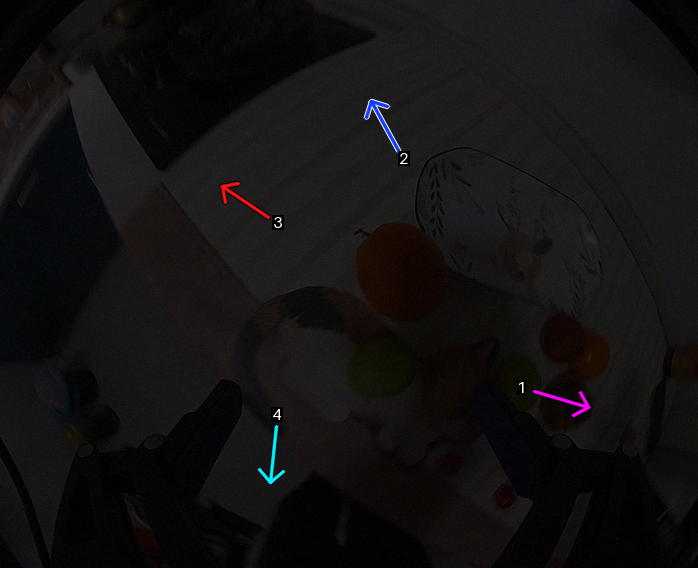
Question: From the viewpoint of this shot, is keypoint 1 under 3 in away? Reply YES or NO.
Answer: NO

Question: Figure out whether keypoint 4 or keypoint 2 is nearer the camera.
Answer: Keypoint 2, by the look of it.

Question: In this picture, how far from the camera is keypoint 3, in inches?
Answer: Somewhere near 11.5 in.

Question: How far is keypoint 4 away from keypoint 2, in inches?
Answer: Straight line: 51.2 in.

